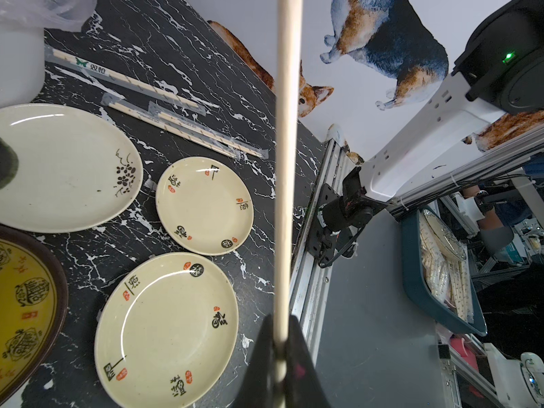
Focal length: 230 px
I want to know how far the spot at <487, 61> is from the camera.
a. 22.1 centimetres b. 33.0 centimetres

a

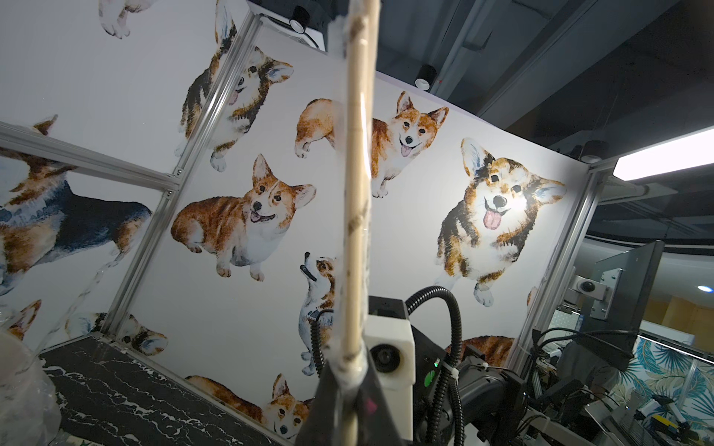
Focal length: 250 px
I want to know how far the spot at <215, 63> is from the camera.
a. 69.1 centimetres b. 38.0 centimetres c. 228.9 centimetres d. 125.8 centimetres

a

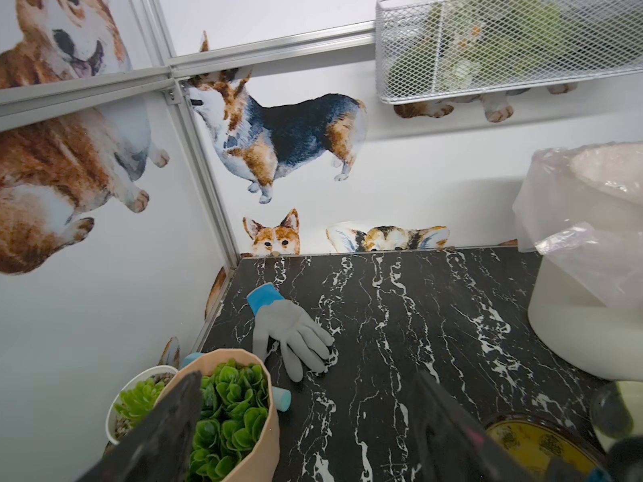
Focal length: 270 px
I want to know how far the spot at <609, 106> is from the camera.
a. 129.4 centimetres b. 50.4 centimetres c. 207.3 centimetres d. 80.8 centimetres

b

